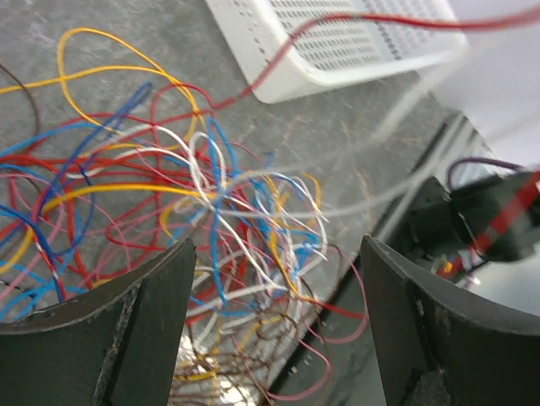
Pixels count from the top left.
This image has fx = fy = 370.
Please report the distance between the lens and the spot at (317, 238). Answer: Around 377 millimetres
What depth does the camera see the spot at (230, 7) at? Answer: Around 357 millimetres
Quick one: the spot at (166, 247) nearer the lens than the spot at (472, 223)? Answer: Yes
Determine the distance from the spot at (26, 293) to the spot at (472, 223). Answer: Around 387 millimetres
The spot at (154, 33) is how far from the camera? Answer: Around 358 millimetres
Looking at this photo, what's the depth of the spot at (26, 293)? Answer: Around 238 millimetres
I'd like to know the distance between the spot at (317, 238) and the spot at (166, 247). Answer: Around 155 millimetres
